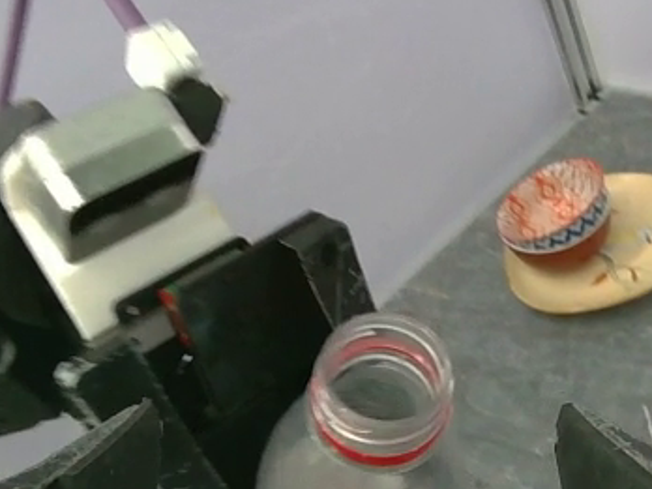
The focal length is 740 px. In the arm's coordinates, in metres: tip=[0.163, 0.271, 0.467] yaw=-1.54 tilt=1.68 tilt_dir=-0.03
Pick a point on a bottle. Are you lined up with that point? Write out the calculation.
Bottle: at (364, 488)
Where the gripper would land if lowered vertically: (374, 443)
Error right in the image ≈ -0.019 m
Error up in the image ≈ 0.017 m, ignoring height (the point only appears below the landing spot because of the viewpoint)
Image right, in the arm's axes = (cos(yaw), sin(yaw)) = (cos(-1.54), sin(-1.54)) = (0.031, -1.000)
Image up, in the arm's axes = (-sin(yaw), cos(yaw)) = (1.000, 0.031)
Move = error right · image right + error up · image up = -0.019 · (0.031, -1.000) + 0.017 · (1.000, 0.031) = (0.016, 0.020) m
Target = tip + move = (0.163, 0.271) + (0.016, 0.020) = (0.179, 0.291) m
Distance to move = √(0.016² + 0.020²) = 0.026 m
Lined up (within 0.02 m)? 0.026 ≥ 0.02, so no
